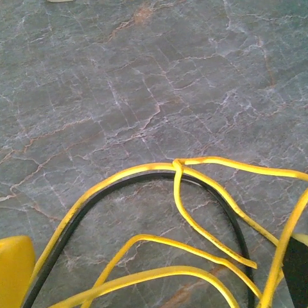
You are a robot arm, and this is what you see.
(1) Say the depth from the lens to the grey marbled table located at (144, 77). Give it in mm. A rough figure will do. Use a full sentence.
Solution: The z-distance from the camera to the grey marbled table located at (144, 77) is 160 millimeters.
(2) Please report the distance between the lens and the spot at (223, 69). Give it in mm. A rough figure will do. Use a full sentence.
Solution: In this image, the depth of the spot at (223, 69) is roughly 166 millimeters.
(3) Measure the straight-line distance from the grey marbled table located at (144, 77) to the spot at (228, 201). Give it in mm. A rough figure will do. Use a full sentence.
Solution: Measured point to point, the grey marbled table located at (144, 77) and the spot at (228, 201) are 91 millimeters apart.
